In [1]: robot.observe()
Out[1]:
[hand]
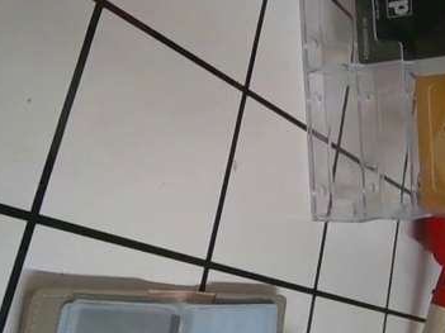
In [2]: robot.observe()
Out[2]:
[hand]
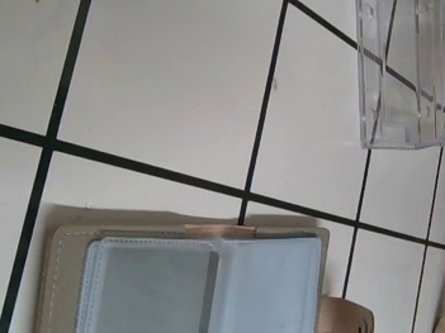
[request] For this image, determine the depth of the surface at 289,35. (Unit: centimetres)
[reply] 24.9 centimeters.
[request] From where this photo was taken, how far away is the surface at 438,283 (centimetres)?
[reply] 38.9 centimeters.
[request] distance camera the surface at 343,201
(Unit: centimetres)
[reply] 29.3 centimeters.
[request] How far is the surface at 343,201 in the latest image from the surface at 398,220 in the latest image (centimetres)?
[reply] 6.9 centimeters.
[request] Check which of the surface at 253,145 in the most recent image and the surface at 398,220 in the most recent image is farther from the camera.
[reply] The surface at 398,220 in the most recent image.
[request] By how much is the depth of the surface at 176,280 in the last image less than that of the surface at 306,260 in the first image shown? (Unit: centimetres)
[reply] 12.7 centimeters.
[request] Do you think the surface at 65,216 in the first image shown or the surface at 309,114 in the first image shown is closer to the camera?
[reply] The surface at 65,216 in the first image shown.
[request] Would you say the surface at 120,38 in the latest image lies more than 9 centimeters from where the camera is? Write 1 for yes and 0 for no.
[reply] 1
